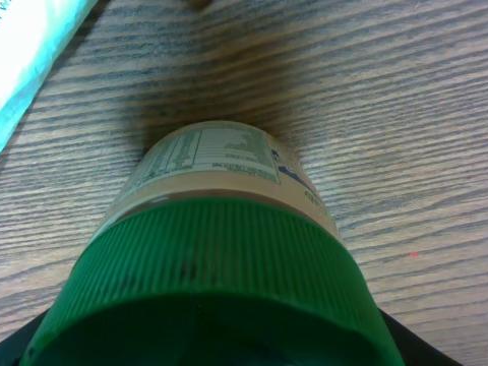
Subtracting the camera distance of the ribbed lid @ <214, 275> from that of the green-lidded jar @ <214, 173>, is the result positive or negative? positive
With y measured upward from the image's bottom edge, is the y of the ribbed lid @ <214, 275> less than the y of the green-lidded jar @ <214, 173>? yes
Flicking between left and right images of a stereo camera here, which would appear to jump more: the green-lidded jar @ <214, 173> or the ribbed lid @ <214, 275>? the ribbed lid
